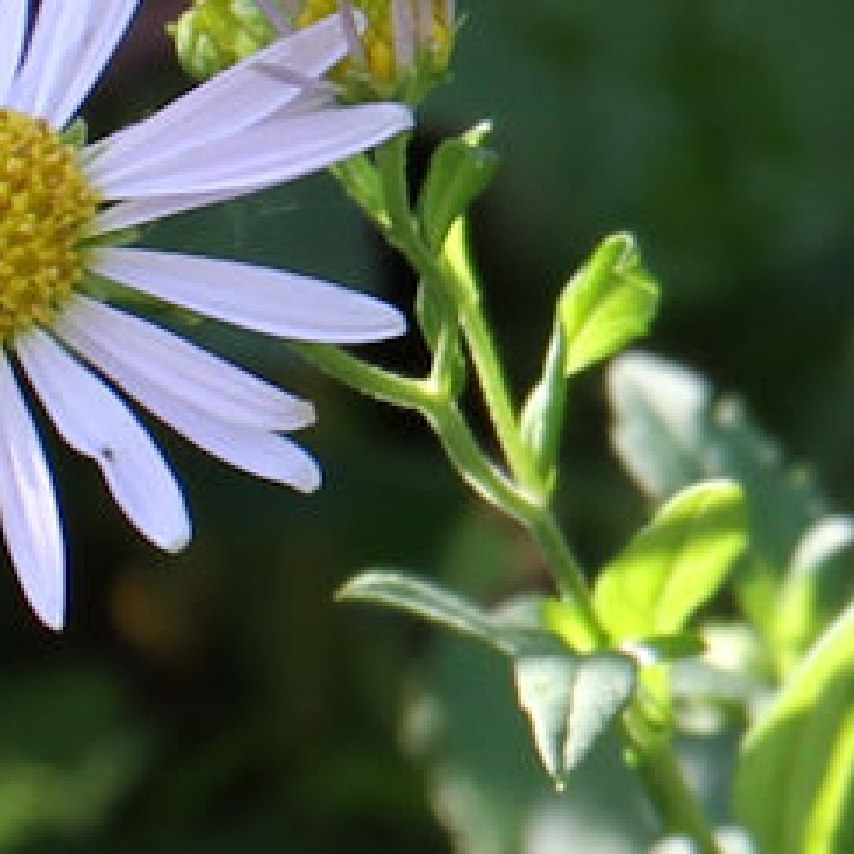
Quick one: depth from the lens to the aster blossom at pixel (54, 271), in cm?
About 16.9cm from the camera.
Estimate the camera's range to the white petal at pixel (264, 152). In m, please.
I'd estimate 0.159m.
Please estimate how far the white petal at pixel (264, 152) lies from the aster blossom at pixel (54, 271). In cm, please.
That's roughly 1.3cm.
